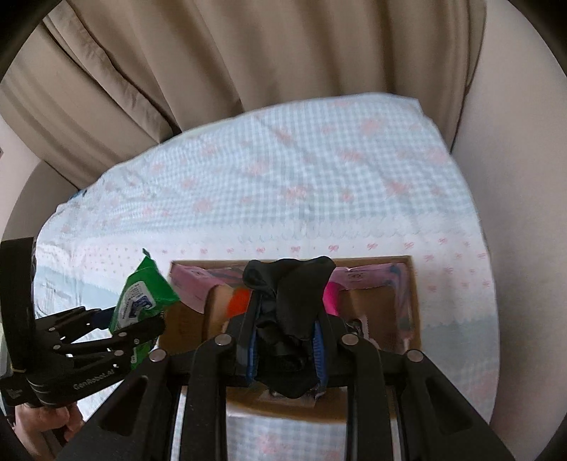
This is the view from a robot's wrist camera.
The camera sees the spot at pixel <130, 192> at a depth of 0.585m.
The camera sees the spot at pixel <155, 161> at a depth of 0.584m.
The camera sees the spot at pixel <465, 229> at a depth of 0.262m.
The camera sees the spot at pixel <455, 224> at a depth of 0.272m.
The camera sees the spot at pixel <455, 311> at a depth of 0.220m.
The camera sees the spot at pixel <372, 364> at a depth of 0.060m.
